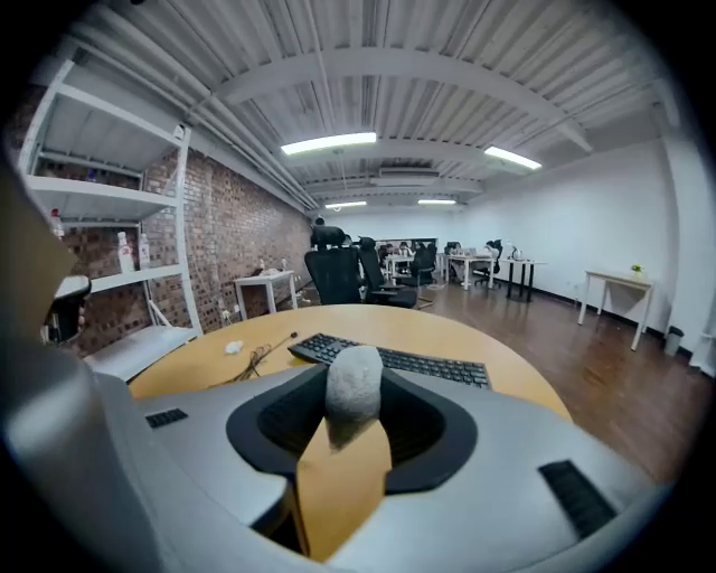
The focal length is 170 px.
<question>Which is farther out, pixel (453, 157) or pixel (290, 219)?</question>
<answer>pixel (290, 219)</answer>
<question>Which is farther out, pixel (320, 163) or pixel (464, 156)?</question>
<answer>pixel (320, 163)</answer>
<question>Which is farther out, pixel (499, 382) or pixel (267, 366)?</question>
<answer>pixel (267, 366)</answer>
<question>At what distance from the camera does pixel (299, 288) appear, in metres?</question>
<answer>roughly 4.42 m</answer>
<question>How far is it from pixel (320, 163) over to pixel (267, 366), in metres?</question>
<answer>roughly 3.77 m</answer>
